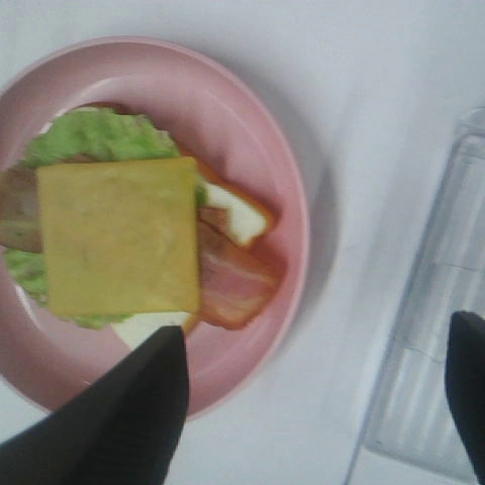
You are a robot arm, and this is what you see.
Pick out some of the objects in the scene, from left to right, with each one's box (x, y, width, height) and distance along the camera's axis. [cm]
1. green lettuce leaf: [4, 249, 125, 80], 27.4 cm
2. green lettuce leaf: [20, 108, 160, 60], 26.1 cm
3. yellow cheese slice: [37, 158, 163, 158], 25.8 cm
4. green lettuce leaf: [195, 177, 13, 30], 25.8 cm
5. bacon slice: [197, 206, 33, 28], 25.5 cm
6. bacon slice: [198, 221, 81, 108], 25.9 cm

